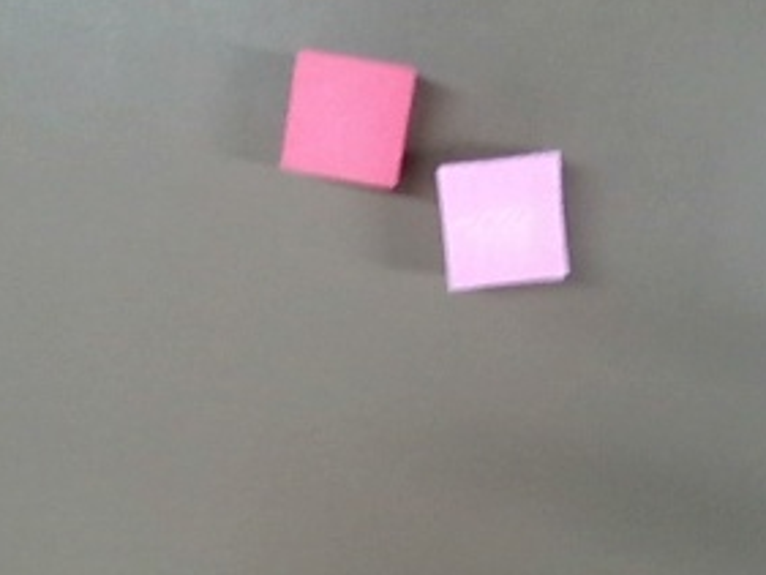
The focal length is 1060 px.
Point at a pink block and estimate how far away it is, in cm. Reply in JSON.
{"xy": [350, 110], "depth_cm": 52.8}
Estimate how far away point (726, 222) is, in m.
0.58
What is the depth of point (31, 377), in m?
0.62
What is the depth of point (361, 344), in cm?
61.0
